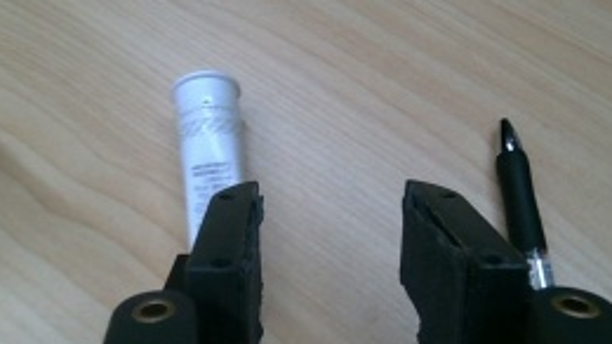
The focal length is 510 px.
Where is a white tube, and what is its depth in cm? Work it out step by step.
Location: (203, 90)
Edges: (182, 160), (241, 154)
Size in pixels = √((241 − 182)² + (160 − 154)²) = 59 px
True size ≈ 2.0 cm
Distance = focal length × true size / size in pixels = 510 × 2.0 / 59 = 17.3 cm
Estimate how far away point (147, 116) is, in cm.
20.8
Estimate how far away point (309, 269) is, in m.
0.180
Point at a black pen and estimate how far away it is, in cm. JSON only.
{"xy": [526, 236], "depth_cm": 17.7}
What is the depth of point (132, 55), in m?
0.221
